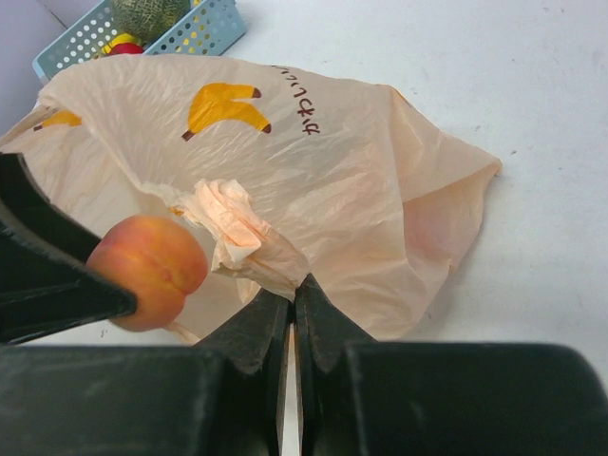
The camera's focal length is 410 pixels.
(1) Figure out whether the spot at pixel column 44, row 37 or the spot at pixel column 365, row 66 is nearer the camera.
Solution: the spot at pixel column 365, row 66
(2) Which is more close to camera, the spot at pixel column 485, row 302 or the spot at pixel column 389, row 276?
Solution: the spot at pixel column 389, row 276
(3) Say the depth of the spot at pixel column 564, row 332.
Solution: 12.5 in
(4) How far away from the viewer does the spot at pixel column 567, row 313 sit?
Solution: 12.7 in
